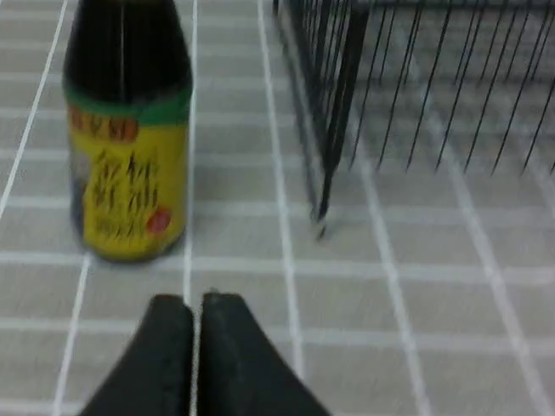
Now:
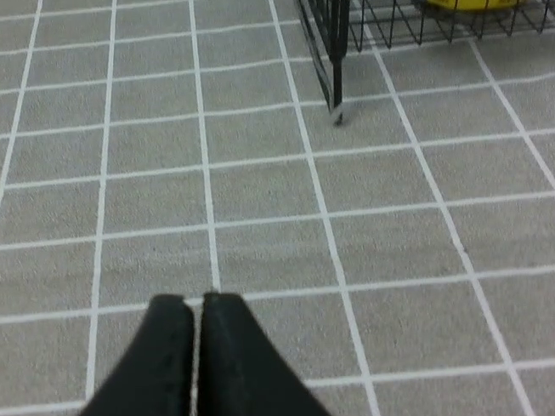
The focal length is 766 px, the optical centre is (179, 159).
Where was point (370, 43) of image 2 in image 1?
[361, 158]
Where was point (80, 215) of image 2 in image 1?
[56, 298]
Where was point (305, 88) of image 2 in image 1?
[293, 194]
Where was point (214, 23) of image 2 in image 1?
[213, 112]
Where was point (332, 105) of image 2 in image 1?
[317, 216]
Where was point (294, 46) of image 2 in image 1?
[287, 148]
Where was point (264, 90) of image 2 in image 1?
[254, 189]
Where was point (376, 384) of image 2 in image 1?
out of view
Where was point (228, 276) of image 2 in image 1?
hidden
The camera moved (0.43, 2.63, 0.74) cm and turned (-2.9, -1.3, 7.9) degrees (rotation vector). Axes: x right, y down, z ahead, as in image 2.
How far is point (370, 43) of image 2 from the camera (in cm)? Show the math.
In image 1: (361, 158)
Lens distortion: small
Corrected for the turn = (361, 158) rotated by (2.9, 1.3, -7.9) degrees = (375, 93)
Parallax in y = 93 - 43 = 50 px
Pixels from centre = 93 - 159 = -66 px
Depth = (focal length * move down - pixels from centre * move ahead) / parallax = (766 * 2.63 - (-66) * 0.74) / 50 = (2014.58 - (-48.84)) / 50 = 2063.42 / 50 = 41.3 cm
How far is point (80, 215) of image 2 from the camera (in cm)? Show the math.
In image 1: (56, 298)
Lens distortion: small
Corrected for the turn = (56, 298) rotated by (2.9, 1.3, -7.9) degrees = (92, 272)
Parallax in y = 272 - 215 = 57 px
Pixels from centre = 272 - 159 = 113 px
Depth = (focal length * move down - pixels from centre * move ahead) / parallax = (766 * 2.63 - 113 * 0.74) / 57 = (2014.58 - 83.62) / 57 = 1930.96 / 57 = 33.9 cm
